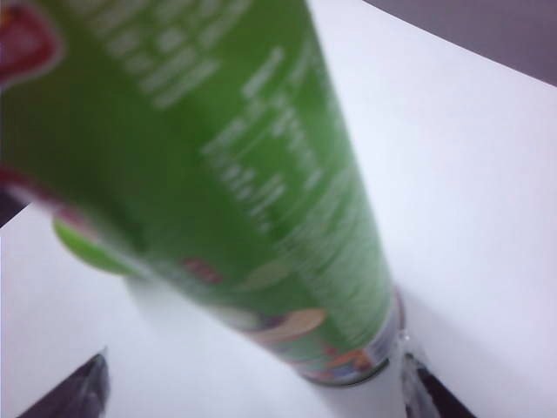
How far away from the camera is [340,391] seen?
7.28 inches

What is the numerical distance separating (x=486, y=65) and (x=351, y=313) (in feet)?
0.722

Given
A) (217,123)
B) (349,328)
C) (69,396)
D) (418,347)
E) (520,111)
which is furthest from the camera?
(520,111)

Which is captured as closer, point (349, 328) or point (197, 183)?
point (197, 183)

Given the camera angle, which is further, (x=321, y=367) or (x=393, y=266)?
(x=393, y=266)

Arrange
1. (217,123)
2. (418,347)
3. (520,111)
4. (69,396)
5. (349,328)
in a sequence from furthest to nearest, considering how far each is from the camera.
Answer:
(520,111)
(418,347)
(349,328)
(69,396)
(217,123)

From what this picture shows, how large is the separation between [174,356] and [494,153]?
21.4 cm

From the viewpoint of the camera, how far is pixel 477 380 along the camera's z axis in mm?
169

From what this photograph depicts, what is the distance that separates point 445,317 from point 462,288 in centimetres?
1.7

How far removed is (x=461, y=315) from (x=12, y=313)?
29.7 centimetres

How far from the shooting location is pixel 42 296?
0.933ft

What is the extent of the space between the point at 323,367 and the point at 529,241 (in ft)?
0.391

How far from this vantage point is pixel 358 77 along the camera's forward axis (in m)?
0.301

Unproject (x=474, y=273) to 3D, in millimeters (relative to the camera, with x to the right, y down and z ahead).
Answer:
(93, 32, 193)

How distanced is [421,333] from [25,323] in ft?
0.856

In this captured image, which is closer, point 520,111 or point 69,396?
point 69,396

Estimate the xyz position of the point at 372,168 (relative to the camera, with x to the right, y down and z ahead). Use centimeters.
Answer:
(5.6, -2.5, 25.0)

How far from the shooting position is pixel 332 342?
0.133 meters

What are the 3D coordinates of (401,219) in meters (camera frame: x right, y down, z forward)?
(0.066, 0.007, 0.223)

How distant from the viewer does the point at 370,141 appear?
263 mm

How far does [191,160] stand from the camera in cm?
6.0

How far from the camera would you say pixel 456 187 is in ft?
0.729

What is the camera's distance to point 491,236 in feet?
0.656
